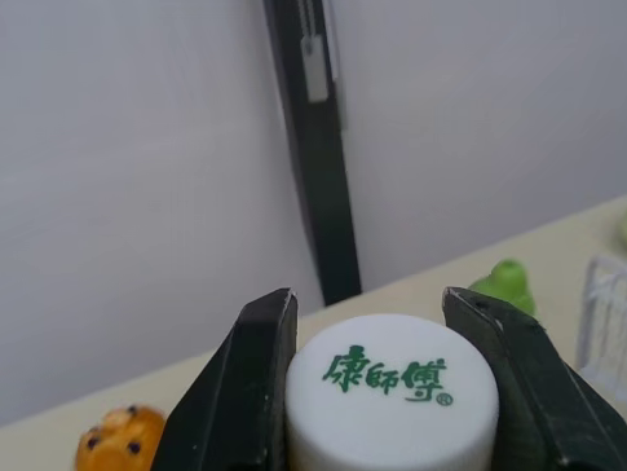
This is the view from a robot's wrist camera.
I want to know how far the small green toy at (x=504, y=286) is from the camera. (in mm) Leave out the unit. 500
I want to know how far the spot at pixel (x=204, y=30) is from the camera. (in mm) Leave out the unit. 624
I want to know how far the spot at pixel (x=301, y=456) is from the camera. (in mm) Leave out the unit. 68
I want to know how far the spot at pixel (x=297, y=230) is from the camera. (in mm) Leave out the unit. 772
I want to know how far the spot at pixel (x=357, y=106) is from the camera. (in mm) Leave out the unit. 717
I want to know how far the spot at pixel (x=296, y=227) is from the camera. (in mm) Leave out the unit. 769
